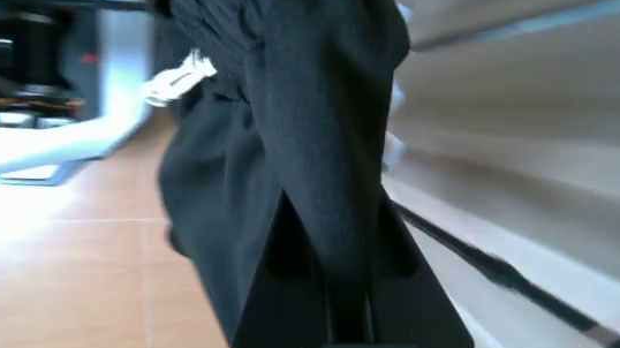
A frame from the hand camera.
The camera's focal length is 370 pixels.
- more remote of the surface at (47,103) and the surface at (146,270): surface at (146,270)
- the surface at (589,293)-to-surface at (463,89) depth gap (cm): 36.3
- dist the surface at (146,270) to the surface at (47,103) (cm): 58.9
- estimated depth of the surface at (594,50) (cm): 58.4
